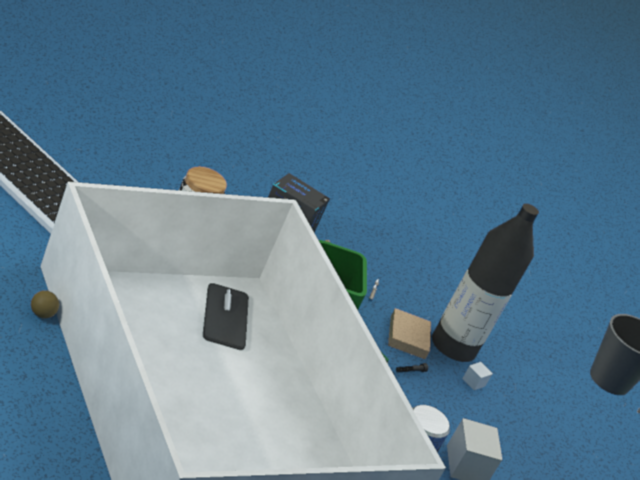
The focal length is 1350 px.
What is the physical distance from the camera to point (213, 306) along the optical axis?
87.54 inches

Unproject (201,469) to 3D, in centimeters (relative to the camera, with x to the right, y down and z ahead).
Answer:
(-16.9, 32.8, 192.6)

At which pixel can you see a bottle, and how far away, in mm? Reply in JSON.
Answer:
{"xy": [486, 287], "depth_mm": 2288}

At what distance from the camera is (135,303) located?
2168 millimetres

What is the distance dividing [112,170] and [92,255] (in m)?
0.52

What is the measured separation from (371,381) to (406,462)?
14.8 centimetres

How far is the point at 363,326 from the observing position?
2.05m

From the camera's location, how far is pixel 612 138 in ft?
11.12

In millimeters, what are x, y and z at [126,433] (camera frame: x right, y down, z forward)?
(-260, 260, 1814)

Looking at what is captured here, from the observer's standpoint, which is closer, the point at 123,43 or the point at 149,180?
the point at 149,180

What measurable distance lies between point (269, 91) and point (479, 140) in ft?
1.71

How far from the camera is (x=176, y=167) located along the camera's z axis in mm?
2539

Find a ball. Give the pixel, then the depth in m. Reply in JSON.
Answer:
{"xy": [44, 304], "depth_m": 2.035}

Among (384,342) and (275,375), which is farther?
(384,342)

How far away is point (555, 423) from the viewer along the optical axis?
2.33m

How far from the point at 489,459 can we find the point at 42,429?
691 mm

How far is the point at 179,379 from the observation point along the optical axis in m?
2.06

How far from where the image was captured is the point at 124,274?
221.8cm

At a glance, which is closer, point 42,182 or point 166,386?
point 166,386
